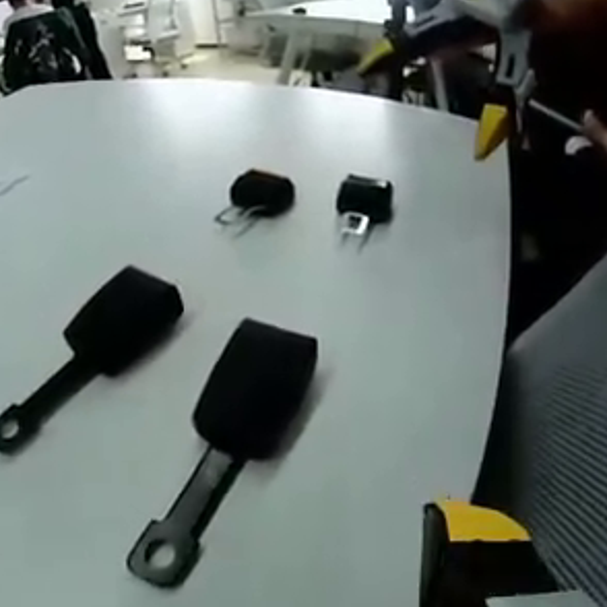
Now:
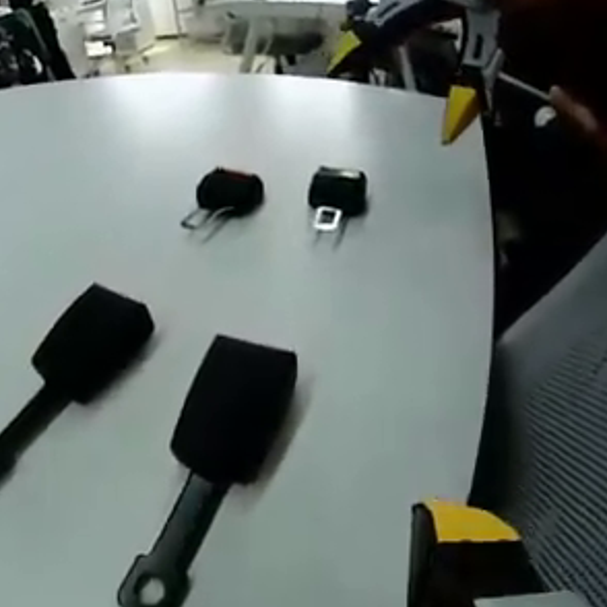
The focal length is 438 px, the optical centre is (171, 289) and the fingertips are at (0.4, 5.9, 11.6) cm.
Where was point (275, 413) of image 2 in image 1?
[294, 395]
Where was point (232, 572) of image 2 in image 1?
[244, 544]
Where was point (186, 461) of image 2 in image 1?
[206, 435]
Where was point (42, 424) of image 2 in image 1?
[68, 393]
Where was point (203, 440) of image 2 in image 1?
[223, 416]
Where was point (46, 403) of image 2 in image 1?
[74, 374]
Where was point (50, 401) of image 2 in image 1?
[78, 372]
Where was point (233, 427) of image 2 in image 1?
[253, 405]
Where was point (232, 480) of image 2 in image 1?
[248, 455]
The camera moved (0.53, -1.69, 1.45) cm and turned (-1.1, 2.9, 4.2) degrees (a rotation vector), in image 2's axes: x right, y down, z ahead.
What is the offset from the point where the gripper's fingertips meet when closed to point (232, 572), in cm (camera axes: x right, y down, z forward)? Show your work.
Match in image 1: (244, 544)
Lens distortion: too large to triangulate
Estimated depth ≈ 17.7 cm
Right of the camera ≈ 2.9 cm
Down from the camera ≈ 13.6 cm
From the fingertips = (right, down, depth) - fingertips = (2.9, 13.6, 17.7) - (0.4, 5.9, 11.6) = (2.5, 7.7, 6.1) cm
Would the fingertips close on that exact spot? no
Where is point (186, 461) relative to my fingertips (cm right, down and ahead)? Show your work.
Match in image 1: (206, 435)
Lens distortion: too large to triangulate
Estimated depth ≈ 21.0 cm
Right of the camera ≈ 0.8 cm
Down from the camera ≈ 8.7 cm
From the fingertips = (right, down, depth) - fingertips = (0.8, 8.7, 21.0) - (0.4, 5.9, 11.6) = (0.4, 2.8, 9.4) cm
Would the fingertips close on that exact spot? no
